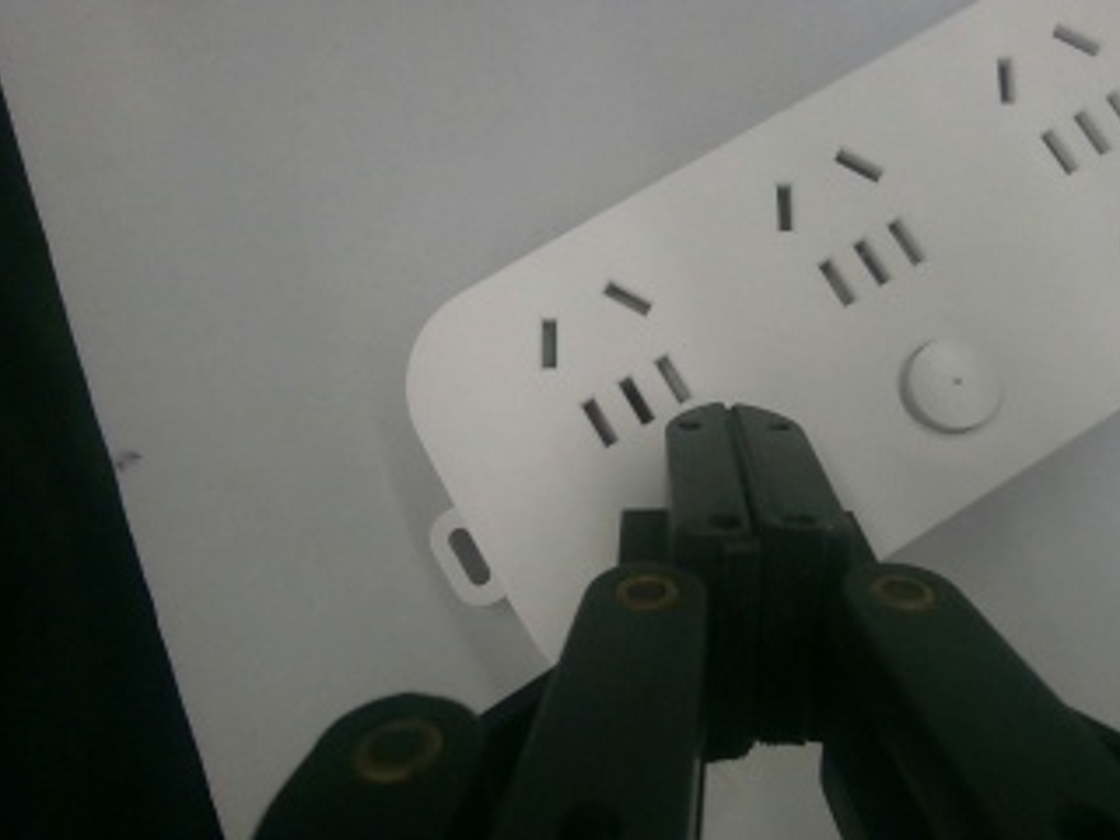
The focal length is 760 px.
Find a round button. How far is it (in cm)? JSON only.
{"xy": [950, 383], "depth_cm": 11.3}
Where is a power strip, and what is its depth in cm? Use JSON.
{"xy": [1023, 218], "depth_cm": 11.8}
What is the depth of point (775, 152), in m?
0.120
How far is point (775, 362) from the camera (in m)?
0.116
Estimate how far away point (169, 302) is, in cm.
14.8
